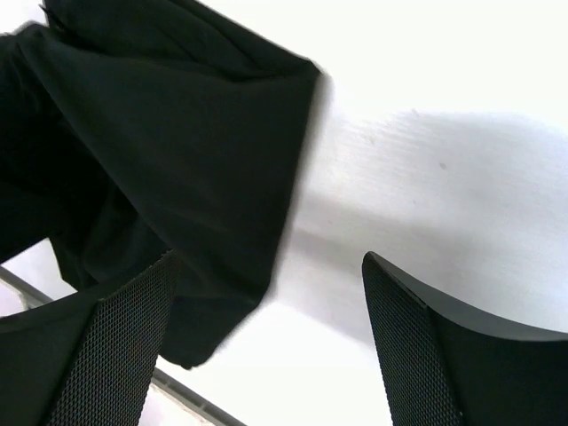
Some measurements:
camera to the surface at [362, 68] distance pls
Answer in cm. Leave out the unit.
16.5

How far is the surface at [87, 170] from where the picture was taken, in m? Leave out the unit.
0.272

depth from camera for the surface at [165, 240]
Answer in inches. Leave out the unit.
9.0

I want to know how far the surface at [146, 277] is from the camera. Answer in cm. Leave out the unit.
11.5

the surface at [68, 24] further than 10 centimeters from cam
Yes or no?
Yes

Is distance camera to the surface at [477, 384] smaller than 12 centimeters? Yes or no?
Yes

